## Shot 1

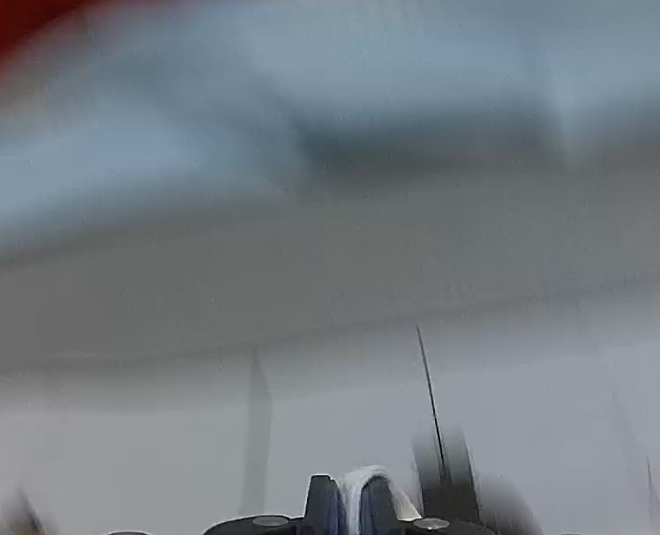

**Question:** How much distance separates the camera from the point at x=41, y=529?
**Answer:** approx. 202 mm

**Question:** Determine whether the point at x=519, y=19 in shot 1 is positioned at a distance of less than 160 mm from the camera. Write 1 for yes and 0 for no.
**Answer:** 0

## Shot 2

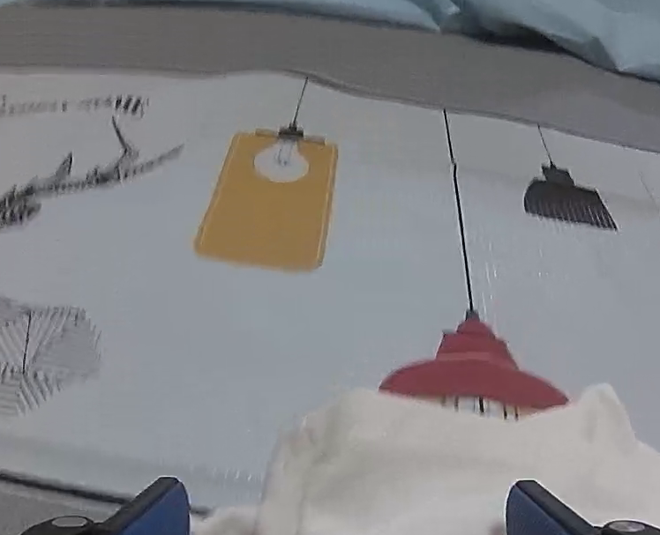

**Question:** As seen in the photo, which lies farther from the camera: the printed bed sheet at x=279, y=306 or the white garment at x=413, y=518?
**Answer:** the printed bed sheet

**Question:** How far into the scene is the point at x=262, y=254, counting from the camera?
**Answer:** approx. 300 mm

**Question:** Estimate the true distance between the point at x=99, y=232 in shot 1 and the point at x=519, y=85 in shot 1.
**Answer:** approx. 265 mm

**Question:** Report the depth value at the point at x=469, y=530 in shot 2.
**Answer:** approx. 170 mm

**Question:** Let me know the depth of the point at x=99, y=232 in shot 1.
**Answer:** approx. 365 mm

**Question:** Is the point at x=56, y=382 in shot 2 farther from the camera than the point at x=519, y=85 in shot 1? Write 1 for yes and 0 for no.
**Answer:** 0

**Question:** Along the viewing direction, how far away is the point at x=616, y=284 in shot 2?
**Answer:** approx. 316 mm

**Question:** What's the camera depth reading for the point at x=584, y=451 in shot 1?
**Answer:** approx. 191 mm

